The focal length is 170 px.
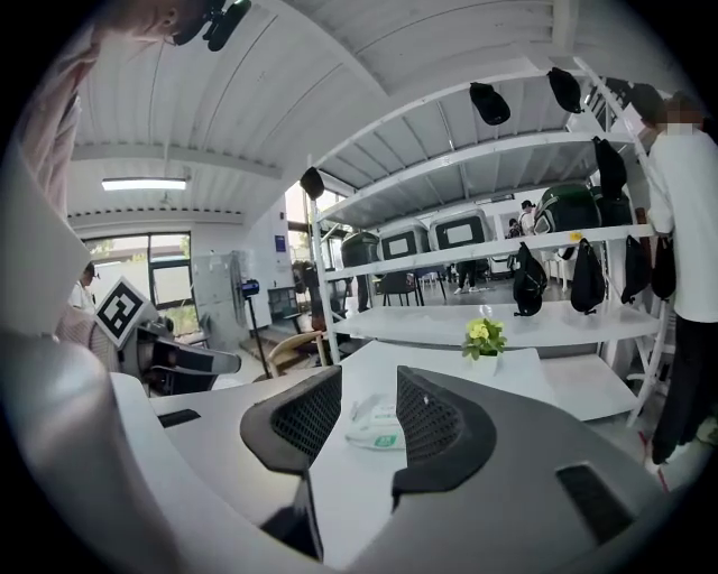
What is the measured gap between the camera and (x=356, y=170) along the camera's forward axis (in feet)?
4.13

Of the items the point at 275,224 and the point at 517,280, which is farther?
the point at 275,224

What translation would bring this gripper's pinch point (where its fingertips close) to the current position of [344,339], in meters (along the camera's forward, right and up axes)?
(1.436, -0.195, -0.444)

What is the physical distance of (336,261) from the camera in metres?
5.53

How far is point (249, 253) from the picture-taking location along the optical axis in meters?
3.55

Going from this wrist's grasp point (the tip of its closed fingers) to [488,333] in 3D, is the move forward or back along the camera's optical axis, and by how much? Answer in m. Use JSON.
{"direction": "forward", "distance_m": 0.257}

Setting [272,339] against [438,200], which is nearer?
[438,200]

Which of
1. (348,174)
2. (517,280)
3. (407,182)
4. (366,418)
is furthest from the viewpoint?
(348,174)

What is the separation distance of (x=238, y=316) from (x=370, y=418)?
6.025 ft

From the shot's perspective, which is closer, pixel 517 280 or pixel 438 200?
pixel 517 280

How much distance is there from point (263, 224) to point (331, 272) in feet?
13.28

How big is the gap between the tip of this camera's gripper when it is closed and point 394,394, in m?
0.38

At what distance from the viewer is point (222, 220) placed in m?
3.01

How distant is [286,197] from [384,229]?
4832mm

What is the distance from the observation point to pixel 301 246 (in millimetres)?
4827

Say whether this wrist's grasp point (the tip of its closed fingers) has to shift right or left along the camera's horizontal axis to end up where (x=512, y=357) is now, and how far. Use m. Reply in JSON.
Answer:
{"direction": "right", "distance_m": 0.469}

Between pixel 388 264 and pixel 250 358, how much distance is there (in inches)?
109.15

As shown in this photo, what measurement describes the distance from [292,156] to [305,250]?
3104 mm

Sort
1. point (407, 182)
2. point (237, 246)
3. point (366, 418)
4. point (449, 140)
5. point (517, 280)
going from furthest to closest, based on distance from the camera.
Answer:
point (237, 246)
point (449, 140)
point (407, 182)
point (517, 280)
point (366, 418)

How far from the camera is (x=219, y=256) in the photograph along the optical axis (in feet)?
8.97

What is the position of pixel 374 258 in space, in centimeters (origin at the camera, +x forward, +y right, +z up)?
(113.4, 5.2, 19.0)

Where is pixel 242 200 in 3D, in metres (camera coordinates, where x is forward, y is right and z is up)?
(2.827, -2.564, 1.795)

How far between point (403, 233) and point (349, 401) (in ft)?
2.84

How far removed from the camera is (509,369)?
0.37m

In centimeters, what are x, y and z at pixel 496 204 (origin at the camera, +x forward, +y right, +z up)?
(466.6, 449.1, 283.7)

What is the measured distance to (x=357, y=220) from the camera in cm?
134.2

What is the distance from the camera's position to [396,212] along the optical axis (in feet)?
4.21
